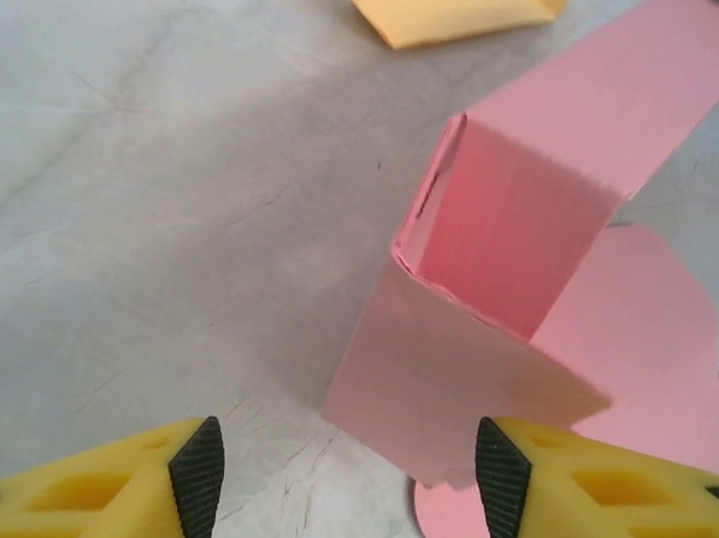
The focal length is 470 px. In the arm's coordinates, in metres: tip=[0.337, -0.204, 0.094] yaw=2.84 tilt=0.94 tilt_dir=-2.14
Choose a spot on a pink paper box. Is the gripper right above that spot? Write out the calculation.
Pink paper box: at (508, 226)
Going straight down, the gripper lands at: (267, 461)
Offset right in the image ≈ 0.031 m
Offset up in the image ≈ 0.044 m
Image right, in the arm's axes = (cos(yaw), sin(yaw)) = (cos(2.84), sin(2.84)) = (-0.955, 0.297)
Image up, in the arm's axes = (-sin(yaw), cos(yaw)) = (-0.297, -0.955)
Move = offset right * image right + offset up * image up = 0.031 * (-0.955, 0.297) + 0.044 * (-0.297, -0.955) = (-0.043, -0.033) m
Target = tip + move = (0.337, -0.204) + (-0.043, -0.033) = (0.294, -0.237) m
Length of the move = sqrt((-0.043)^2 + (-0.033)^2) = 0.054 m
Lined up (within 0.02 m)? 0.054 >= 0.02, so no
